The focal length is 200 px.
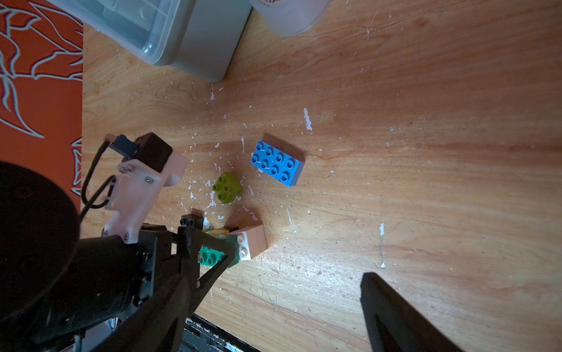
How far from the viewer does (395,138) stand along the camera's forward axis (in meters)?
0.202

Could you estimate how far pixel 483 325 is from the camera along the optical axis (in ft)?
0.574

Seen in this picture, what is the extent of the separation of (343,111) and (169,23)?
20.3 centimetres

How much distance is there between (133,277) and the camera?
16.0 cm

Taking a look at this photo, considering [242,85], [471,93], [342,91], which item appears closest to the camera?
[471,93]

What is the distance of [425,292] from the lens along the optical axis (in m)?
0.192

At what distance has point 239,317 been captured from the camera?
296mm

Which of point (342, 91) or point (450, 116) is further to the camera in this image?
point (342, 91)

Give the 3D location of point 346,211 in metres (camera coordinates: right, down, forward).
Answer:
(0.072, 0.036, 0.224)

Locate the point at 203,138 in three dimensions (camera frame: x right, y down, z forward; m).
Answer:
(-0.132, -0.059, 0.332)

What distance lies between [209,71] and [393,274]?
318 mm

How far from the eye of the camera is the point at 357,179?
8.61 inches

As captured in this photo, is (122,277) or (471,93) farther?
(471,93)

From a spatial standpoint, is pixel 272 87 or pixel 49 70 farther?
pixel 49 70

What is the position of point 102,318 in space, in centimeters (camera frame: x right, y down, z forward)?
(-13.4, 9.9, 14.7)

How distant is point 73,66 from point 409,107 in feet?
2.953

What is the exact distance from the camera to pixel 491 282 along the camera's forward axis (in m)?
0.172

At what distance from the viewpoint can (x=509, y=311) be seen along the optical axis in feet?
0.550

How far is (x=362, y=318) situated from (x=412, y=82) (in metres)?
0.228

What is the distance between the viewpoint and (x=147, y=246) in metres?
0.161

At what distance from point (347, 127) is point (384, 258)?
13.3 centimetres

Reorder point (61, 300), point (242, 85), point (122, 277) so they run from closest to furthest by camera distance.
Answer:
1. point (61, 300)
2. point (122, 277)
3. point (242, 85)

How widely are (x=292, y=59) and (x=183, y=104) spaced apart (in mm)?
219
